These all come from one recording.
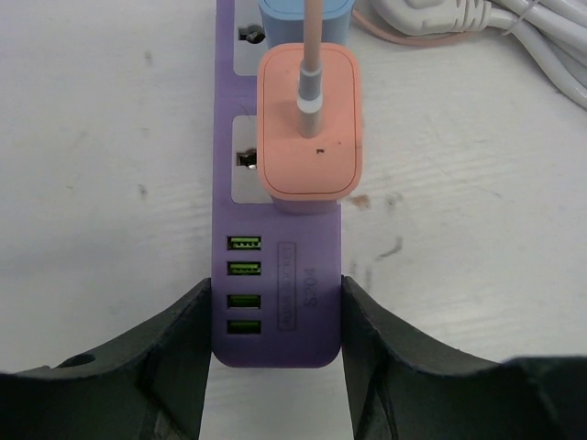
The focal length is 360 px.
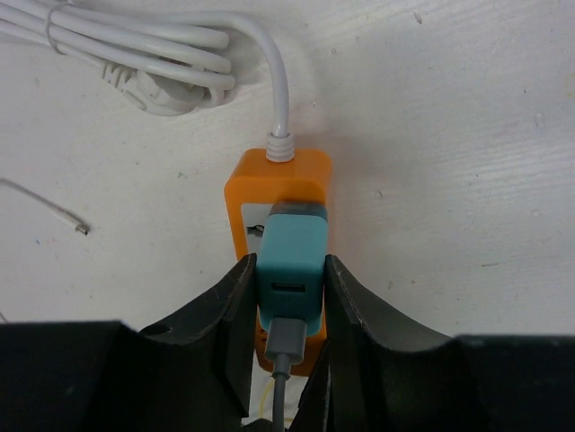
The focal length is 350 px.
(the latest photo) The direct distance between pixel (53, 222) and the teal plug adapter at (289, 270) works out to 0.24 m.
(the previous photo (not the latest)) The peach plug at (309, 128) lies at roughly 0.09 m from the camera.
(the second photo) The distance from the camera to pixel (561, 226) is 0.20 m.
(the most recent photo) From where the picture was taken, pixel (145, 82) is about 0.18 m away.
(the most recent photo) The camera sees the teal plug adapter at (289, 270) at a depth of 0.13 m.
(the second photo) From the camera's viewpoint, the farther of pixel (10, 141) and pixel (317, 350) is pixel (10, 141).
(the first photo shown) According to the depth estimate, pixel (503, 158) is 0.18 m from the camera.
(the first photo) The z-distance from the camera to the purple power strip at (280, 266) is 0.13 m.
